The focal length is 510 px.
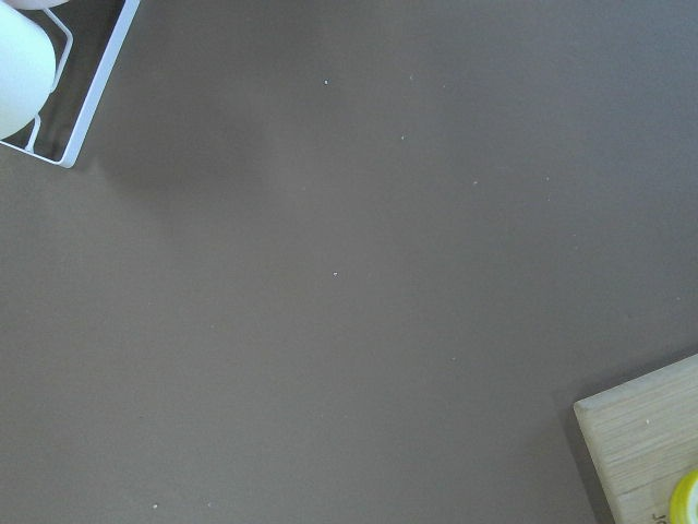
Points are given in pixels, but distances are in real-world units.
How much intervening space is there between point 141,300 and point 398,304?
0.180m

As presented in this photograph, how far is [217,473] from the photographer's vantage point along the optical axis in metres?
0.354

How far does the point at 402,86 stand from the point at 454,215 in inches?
3.87

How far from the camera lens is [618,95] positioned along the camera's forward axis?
1.189 ft

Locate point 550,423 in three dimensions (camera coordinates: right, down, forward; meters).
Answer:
(0.141, 0.111, 0.357)

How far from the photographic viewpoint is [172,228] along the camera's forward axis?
1.170 ft

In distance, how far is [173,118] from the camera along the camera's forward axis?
35.8 centimetres

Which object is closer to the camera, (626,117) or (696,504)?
(696,504)

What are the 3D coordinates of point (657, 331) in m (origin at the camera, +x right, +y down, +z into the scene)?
(0.219, 0.047, 0.360)

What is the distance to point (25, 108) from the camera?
26.4 cm

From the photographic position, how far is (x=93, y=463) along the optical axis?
0.353 metres

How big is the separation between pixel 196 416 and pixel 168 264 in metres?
0.108

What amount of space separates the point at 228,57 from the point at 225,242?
0.131m

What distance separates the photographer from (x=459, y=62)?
36.1 cm

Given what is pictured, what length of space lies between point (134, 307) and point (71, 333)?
4.8cm

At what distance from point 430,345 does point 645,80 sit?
0.245m

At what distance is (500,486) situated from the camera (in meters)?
0.356

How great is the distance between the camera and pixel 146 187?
357mm

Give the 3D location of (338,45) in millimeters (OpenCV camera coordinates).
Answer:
(-8, -156, 360)
